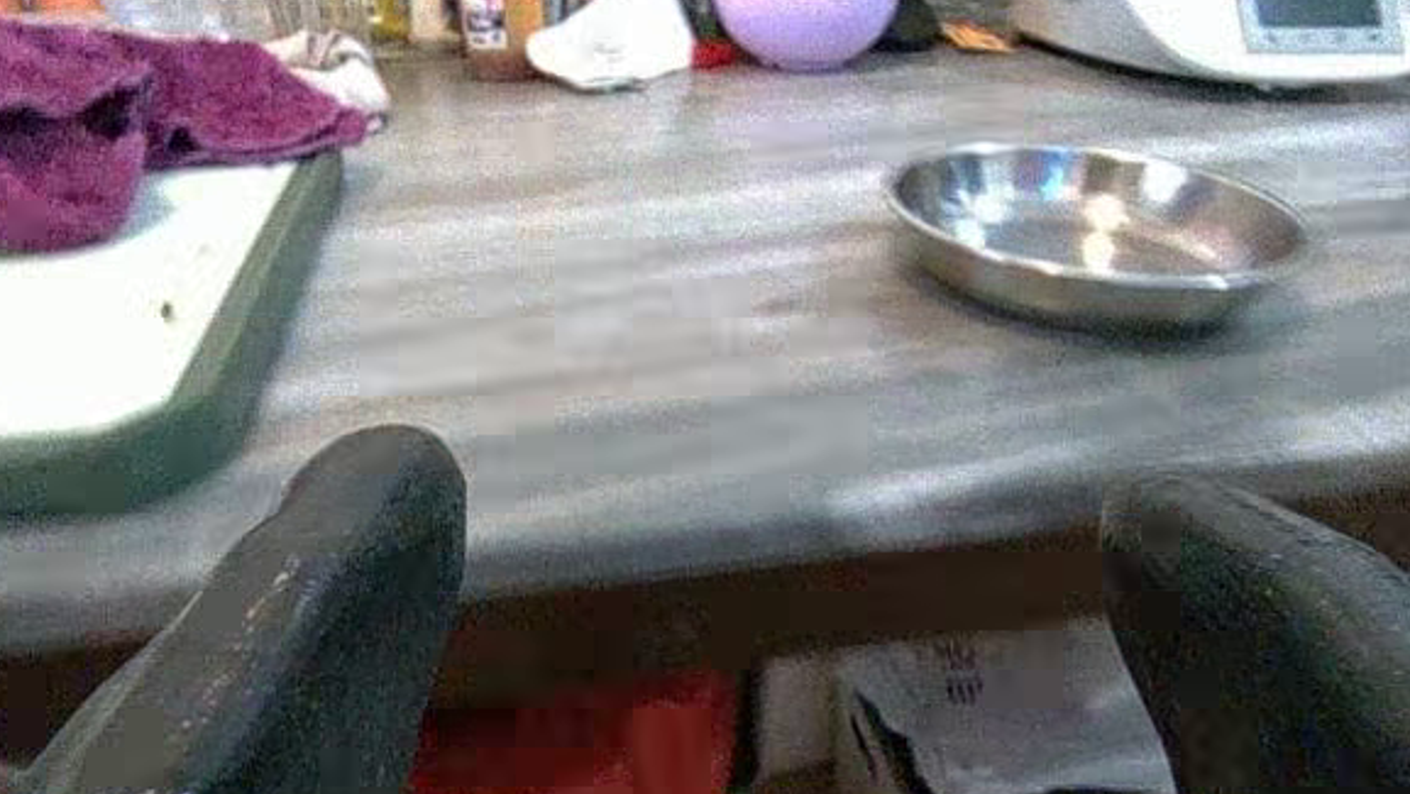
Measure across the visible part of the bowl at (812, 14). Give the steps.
True size ≈ 12.1 cm
Edges: (719, 14), (893, 14)
Size in the image = 893 − 719 = 174 px
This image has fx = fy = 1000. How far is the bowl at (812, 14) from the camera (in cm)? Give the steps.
Distance from the camera = focal length × true size ÷ size in the image = 1000 × 12.1 ÷ 174 = 69.5 cm
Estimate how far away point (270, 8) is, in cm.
62.8
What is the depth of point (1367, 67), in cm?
63.9
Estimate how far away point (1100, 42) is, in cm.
71.6
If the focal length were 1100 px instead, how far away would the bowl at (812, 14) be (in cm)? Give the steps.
Distance from the camera = focal length × true size ÷ size in the image = 1100 × 12.1 ÷ 174 = 76.5 cm
